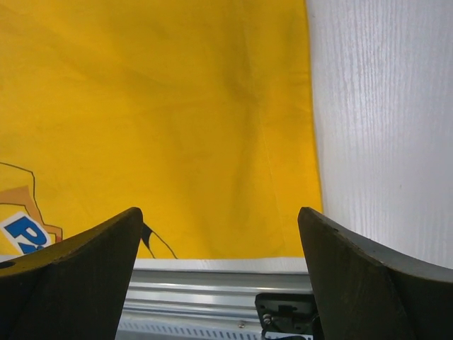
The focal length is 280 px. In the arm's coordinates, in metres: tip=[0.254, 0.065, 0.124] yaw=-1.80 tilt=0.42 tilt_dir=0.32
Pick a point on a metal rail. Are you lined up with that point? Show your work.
Metal rail: pixel (212, 294)
Spot straight below the gripper: (249, 135)
Error right in the picture ≈ -0.040 m
Error up in the picture ≈ -0.242 m
Picture right, in the arm's axes = (cos(yaw), sin(yaw)) = (cos(-1.80), sin(-1.80)) = (-0.227, -0.974)
Picture up, in the arm's axes = (-sin(yaw), cos(yaw)) = (0.974, -0.227)
Move = error right × picture right + error up × picture up = -0.040 × (-0.227, -0.974) + (-0.242) × (0.974, -0.227) = (-0.227, 0.094) m
Target = tip + move = (0.254, 0.065) + (-0.227, 0.094) = (0.027, 0.159) m
Distance to move = √((-0.227)² + 0.094²) = 0.246 m
Lined up (within 0.02 m)? 0.246 ≥ 0.02, so no
